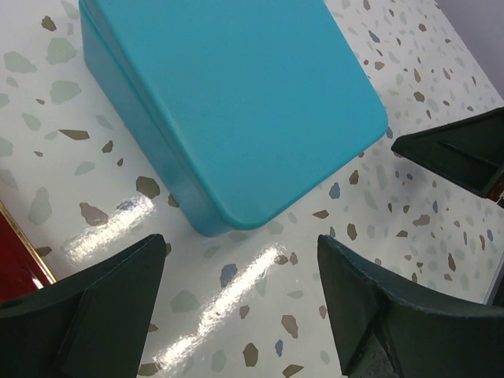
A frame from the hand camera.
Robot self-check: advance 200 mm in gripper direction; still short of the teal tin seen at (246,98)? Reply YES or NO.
NO.

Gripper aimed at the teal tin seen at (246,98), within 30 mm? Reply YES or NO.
YES.

